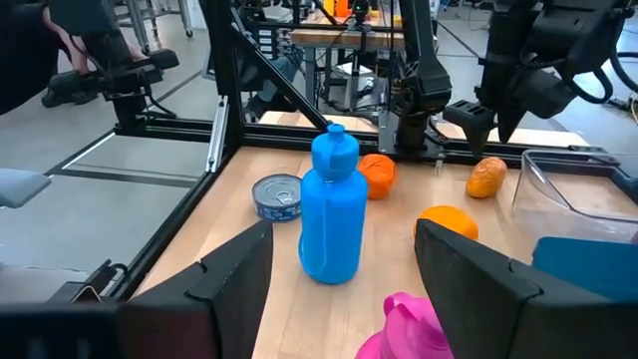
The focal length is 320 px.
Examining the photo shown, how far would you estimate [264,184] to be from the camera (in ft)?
1.683

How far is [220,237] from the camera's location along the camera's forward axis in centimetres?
46.2

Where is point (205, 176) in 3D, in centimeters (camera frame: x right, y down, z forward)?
(-20.1, -0.2, 58.5)

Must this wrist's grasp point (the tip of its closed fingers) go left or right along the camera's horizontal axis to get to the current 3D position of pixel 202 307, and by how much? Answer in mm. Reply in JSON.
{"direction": "left", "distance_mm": 30}

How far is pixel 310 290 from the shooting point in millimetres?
388

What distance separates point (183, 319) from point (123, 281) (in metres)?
0.419

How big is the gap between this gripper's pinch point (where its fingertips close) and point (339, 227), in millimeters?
229

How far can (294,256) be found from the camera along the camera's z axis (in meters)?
0.433

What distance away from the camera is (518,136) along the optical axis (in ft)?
2.358

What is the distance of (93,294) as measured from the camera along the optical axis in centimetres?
33.3

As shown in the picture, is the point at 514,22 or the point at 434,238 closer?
the point at 434,238

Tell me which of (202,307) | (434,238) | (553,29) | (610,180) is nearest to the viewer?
(202,307)

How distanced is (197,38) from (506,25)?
545.3 centimetres

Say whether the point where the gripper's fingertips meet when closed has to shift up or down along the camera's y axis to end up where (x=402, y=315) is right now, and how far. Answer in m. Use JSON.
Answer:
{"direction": "down", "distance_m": 0.052}

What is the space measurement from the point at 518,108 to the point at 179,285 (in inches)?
19.18

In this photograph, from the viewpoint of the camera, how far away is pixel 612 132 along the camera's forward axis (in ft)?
8.687

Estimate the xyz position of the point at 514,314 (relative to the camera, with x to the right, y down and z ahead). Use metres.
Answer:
(0.038, 0.026, 0.061)

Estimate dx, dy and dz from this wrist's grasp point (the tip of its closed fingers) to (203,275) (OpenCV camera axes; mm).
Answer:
(-34, 2, -42)

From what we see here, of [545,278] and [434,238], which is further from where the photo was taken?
[434,238]

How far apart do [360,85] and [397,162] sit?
2500 mm

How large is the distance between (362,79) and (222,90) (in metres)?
2.583

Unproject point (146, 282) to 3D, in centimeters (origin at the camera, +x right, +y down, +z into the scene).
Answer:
(-21.2, 13.0, 39.9)

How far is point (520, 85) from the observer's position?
16.45 inches

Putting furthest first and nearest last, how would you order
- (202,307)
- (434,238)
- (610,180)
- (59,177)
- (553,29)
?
(59,177)
(610,180)
(553,29)
(434,238)
(202,307)

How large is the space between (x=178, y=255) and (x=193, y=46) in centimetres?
491.0

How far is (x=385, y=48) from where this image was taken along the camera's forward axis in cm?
172.7

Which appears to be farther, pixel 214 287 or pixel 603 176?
pixel 603 176
